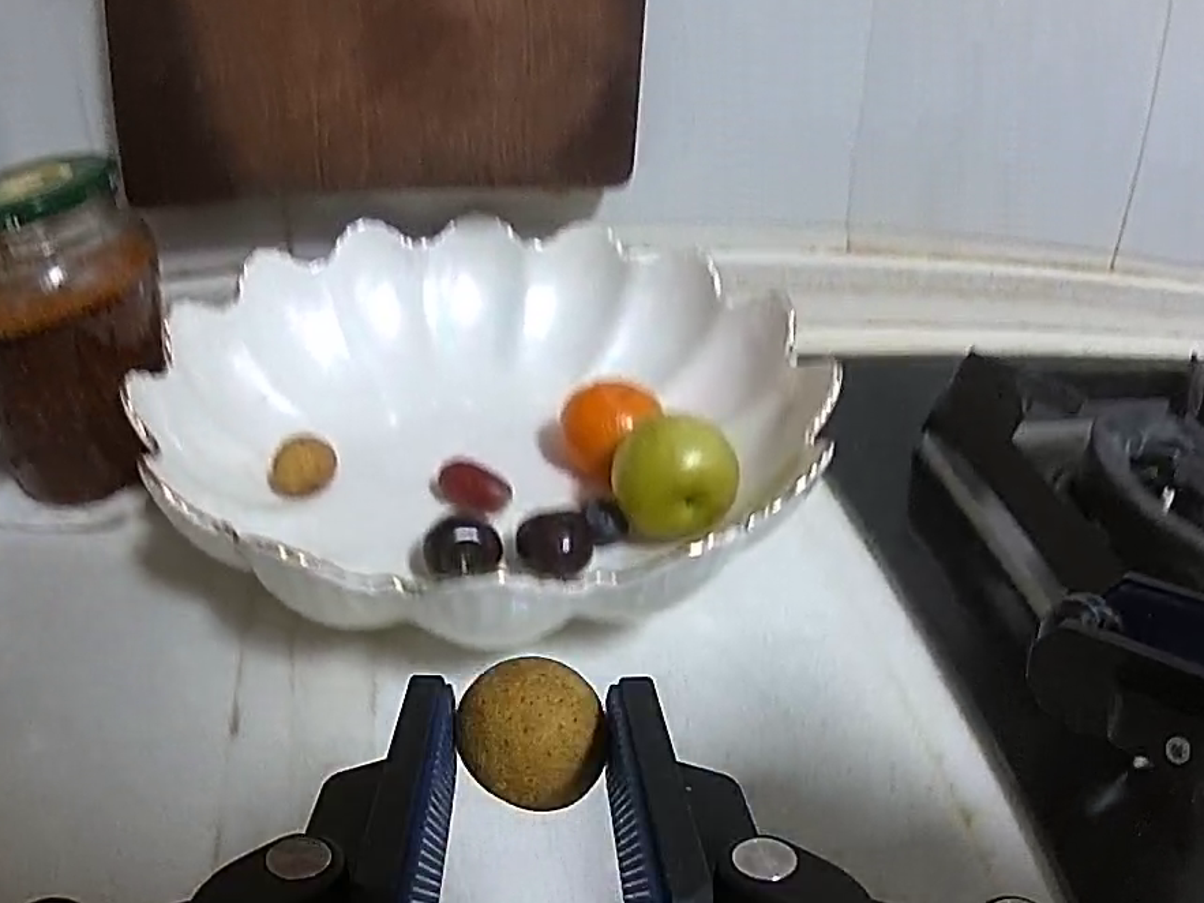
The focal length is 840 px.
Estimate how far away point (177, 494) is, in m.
0.25
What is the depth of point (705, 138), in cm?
44.0
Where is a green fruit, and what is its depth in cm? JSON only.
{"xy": [678, 475], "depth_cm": 29.9}
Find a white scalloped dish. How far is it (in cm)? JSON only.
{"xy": [413, 352], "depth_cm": 43.0}
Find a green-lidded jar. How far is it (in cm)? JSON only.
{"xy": [49, 289], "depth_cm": 28.8}
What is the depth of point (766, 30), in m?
0.40
